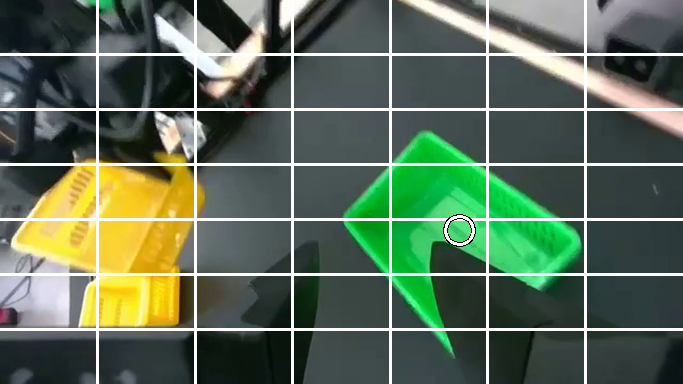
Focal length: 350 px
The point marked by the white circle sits 26 cm from the gripper's fingertips.
